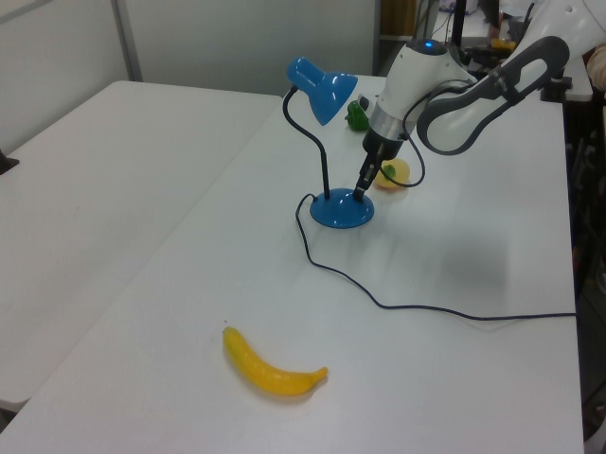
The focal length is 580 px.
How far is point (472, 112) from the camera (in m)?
0.919
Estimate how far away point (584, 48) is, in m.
0.870
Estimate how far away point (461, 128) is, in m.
0.932
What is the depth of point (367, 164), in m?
1.130
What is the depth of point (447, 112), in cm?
93.0
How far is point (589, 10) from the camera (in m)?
0.836
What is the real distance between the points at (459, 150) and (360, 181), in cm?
22.9
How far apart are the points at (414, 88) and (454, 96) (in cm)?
8.5
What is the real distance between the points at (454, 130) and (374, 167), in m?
0.224
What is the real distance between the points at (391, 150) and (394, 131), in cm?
5.0
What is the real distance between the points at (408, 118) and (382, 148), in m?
0.083
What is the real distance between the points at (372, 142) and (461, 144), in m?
0.202
